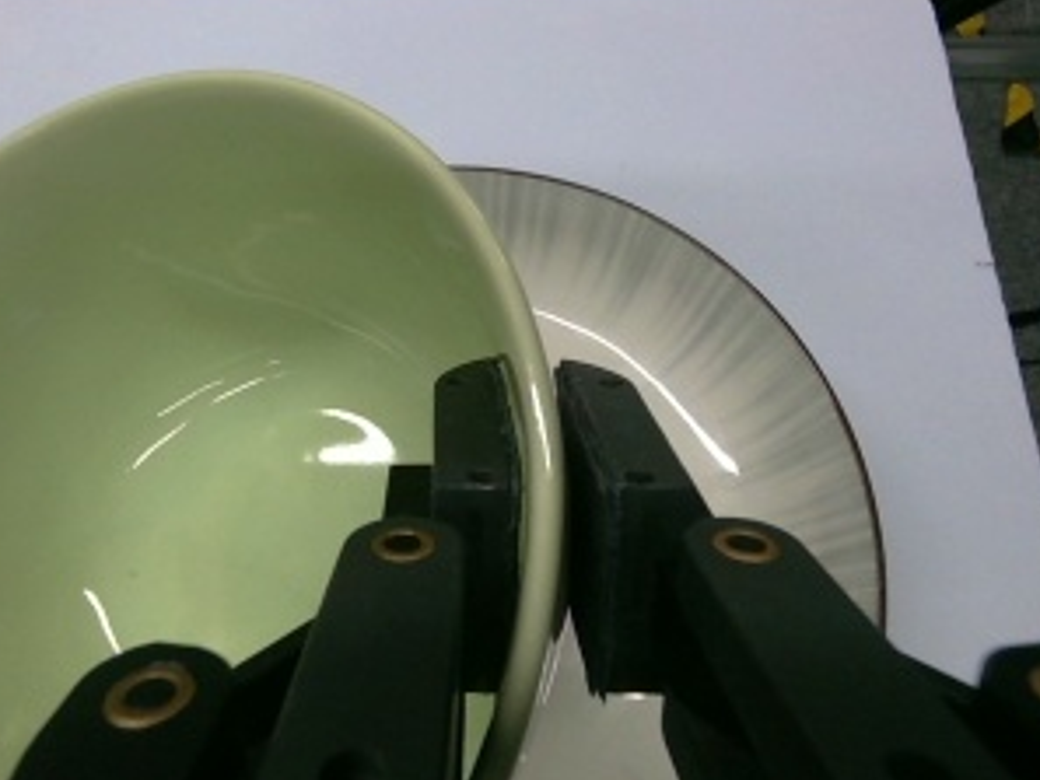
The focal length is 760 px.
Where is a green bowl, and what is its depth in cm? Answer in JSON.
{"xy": [120, 431], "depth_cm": 12.9}
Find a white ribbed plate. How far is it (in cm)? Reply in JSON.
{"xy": [702, 327], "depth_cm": 17.2}
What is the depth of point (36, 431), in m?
0.119
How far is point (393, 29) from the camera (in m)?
0.267
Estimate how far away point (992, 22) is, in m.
1.033
